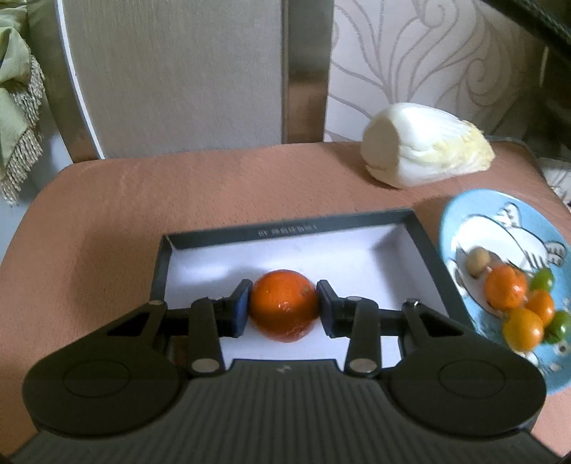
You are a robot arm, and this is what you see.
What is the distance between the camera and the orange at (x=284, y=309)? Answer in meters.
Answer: 0.126 m
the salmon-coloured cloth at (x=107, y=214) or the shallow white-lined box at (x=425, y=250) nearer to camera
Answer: the shallow white-lined box
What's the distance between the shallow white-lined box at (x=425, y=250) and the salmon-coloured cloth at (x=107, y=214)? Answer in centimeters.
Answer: 28.7 cm
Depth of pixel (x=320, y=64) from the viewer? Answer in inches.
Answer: 11.1 in
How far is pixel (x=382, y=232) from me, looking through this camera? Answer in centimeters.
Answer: 18.7 cm
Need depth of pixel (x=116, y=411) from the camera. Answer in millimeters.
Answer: 39 mm
